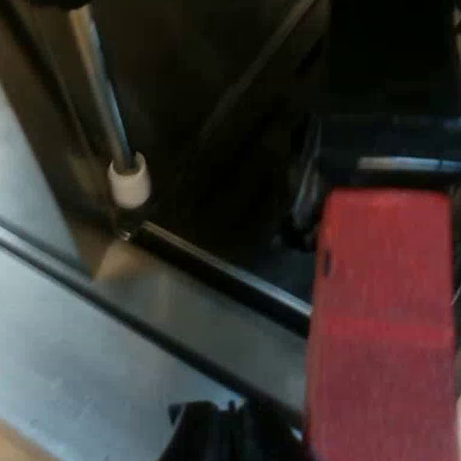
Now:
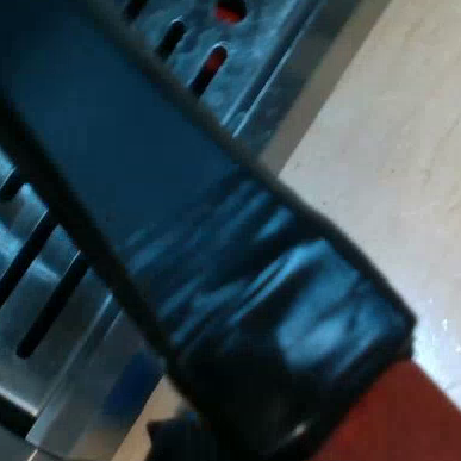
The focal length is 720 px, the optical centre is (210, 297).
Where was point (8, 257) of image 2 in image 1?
hidden
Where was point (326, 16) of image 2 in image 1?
out of view
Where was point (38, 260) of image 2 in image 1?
hidden
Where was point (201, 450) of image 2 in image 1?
on the gripper
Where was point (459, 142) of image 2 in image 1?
out of view
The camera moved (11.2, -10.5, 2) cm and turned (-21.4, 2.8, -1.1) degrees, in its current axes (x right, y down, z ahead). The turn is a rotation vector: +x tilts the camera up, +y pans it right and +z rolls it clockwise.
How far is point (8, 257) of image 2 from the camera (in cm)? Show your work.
Match in image 1: hidden, so can't triangulate
Depth ≈ 22.1 cm
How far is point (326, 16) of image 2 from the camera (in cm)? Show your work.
Match in image 1: out of view, so can't triangulate
Depth ≈ 23.5 cm
